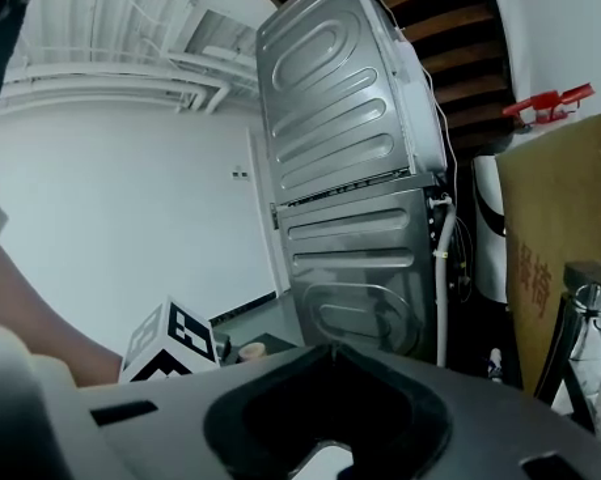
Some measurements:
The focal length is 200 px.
* **camera depth of pixel <479, 140>:** 128.8 centimeters.
* **farther from viewpoint pixel <375, 139> vs pixel <195, 325>:** Pixel <375, 139>.
* **pixel <424, 143> camera range:** 37.6 centimeters.
* **estimated depth of pixel <381, 140>:** 40.6 centimeters.
* **further back: pixel <444, 351> or pixel <300, 85>:** Pixel <300, 85>.
